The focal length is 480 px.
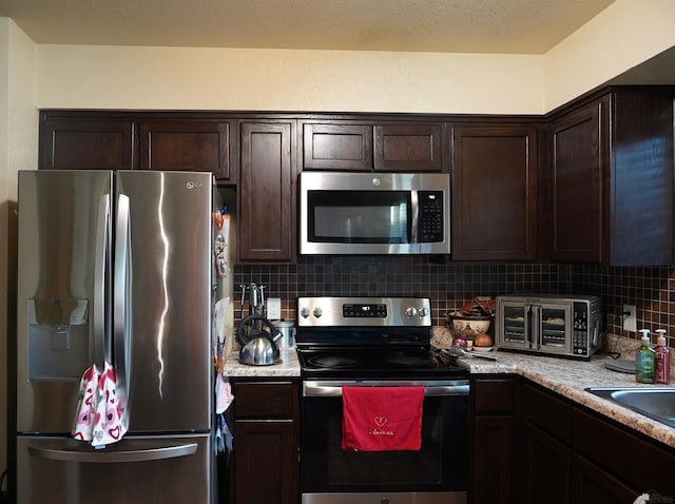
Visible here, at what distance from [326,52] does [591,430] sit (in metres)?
2.04

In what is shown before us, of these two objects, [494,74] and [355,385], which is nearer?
[355,385]

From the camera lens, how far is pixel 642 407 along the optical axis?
69.4 inches

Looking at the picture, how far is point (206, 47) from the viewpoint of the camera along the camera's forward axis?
2.40 metres

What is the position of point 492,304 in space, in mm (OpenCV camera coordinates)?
(871, 294, 2697)

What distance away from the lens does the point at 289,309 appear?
108 inches

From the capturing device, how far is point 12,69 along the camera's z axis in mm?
2156

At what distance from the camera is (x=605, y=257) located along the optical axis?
206 centimetres

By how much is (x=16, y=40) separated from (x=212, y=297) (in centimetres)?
152

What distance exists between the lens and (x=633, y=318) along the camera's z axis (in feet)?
7.60

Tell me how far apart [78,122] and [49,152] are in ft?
0.67

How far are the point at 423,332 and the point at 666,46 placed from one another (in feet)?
5.55

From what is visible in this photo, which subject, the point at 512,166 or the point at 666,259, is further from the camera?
the point at 512,166

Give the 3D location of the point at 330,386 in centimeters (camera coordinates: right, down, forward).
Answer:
(-3, 59, 211)

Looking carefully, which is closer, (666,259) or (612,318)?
(666,259)

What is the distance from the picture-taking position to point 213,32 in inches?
88.3

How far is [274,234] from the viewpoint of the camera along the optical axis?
2436mm

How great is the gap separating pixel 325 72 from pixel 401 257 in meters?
1.10

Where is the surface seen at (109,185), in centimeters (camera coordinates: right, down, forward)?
(-90, -26, 189)

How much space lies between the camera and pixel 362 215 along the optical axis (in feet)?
7.90

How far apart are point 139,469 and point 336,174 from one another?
1.56 meters
